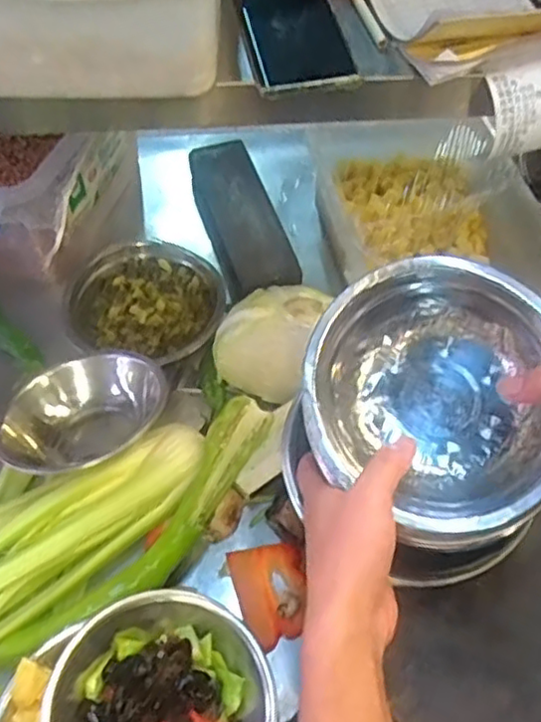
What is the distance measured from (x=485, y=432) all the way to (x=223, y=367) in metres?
0.29

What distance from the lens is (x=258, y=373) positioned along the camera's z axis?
0.64 m

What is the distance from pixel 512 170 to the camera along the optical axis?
2.403 feet

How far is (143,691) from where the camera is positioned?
464 mm

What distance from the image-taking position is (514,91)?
0.50 m

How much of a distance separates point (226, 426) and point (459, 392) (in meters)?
0.23

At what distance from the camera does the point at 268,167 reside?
34.50 inches

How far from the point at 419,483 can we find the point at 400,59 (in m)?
0.32

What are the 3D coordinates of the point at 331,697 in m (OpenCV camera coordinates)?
(0.030, 0.165, 0.329)

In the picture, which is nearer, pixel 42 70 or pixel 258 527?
pixel 42 70

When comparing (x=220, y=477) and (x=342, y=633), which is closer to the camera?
(x=342, y=633)

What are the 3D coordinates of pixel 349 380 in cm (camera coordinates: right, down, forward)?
(5.6, 1.4, 46.5)

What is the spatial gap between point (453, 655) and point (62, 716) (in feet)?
0.92

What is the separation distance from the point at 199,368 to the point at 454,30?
1.272ft

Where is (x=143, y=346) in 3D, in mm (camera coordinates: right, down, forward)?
(-133, -15, 699)

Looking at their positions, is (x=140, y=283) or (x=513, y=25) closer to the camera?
(x=513, y=25)

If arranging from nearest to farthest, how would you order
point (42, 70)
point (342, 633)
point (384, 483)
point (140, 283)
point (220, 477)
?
point (342, 633) → point (384, 483) → point (42, 70) → point (220, 477) → point (140, 283)

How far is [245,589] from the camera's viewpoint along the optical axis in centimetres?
57.8

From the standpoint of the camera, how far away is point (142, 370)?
24.84 inches

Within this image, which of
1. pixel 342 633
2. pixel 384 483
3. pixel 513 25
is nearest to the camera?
pixel 342 633

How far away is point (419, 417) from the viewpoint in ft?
1.49

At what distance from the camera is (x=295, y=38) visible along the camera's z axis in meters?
0.50

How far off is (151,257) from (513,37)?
16.38 inches
